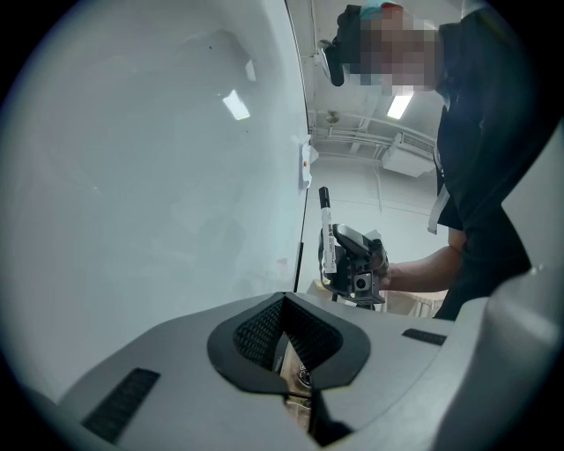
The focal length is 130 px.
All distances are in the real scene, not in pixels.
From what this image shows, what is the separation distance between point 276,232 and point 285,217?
0.230ft

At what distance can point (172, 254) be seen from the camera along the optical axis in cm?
6.7

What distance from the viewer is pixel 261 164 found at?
16.9cm

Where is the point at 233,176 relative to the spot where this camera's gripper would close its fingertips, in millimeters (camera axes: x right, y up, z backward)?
(-54, 100, -8)

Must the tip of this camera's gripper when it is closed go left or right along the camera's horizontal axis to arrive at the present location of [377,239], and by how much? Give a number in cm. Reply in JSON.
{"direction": "right", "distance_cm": 17.9}

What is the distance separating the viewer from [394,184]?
2097 millimetres

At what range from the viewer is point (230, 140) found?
0.338ft

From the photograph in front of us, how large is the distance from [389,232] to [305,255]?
1.57 meters

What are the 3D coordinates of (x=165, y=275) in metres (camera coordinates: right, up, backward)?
(-0.069, -0.030, -0.062)

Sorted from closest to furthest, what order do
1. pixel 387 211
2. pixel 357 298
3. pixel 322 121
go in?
pixel 357 298 < pixel 322 121 < pixel 387 211

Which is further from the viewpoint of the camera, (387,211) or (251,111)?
(387,211)

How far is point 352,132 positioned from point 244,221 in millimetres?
2561

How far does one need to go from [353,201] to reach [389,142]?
1275 millimetres

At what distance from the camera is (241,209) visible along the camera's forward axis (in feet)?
0.46

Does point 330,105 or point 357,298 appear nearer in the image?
point 357,298

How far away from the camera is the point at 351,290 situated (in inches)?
8.67

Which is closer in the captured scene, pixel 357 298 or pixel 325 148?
pixel 357 298

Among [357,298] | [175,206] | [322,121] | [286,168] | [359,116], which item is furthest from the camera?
[322,121]

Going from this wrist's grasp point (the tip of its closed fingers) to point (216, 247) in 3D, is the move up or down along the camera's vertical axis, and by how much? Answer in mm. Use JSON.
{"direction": "up", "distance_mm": 34}

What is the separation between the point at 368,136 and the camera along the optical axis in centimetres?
179.7

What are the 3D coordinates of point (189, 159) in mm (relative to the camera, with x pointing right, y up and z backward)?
(-59, 42, -69)

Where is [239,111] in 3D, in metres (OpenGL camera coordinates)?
(-0.041, 0.112, -0.103)

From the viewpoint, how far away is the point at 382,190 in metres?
2.12

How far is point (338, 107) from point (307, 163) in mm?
1796

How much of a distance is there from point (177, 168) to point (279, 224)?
0.24m

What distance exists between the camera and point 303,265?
81.60 inches

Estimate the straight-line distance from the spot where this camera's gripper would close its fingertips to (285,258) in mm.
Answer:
292
